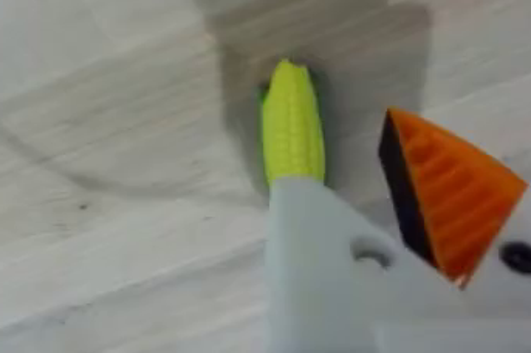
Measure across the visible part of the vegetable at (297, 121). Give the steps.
Real size ≈ 3.3 cm
Edge pixels: (260, 124), (321, 120)
Size in the image = √((321 - 260)² + (124 - 120)²) = 61 px
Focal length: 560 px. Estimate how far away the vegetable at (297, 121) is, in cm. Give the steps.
Depth = focal length × real size / size in the image = 560 × 3.3 / 61 = 30.3 cm
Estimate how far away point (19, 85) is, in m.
0.31
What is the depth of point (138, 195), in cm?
32.9
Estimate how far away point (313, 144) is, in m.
0.29
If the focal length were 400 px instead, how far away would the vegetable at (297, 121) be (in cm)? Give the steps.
Depth = focal length × real size / size in the image = 400 × 3.3 / 61 = 21.6 cm
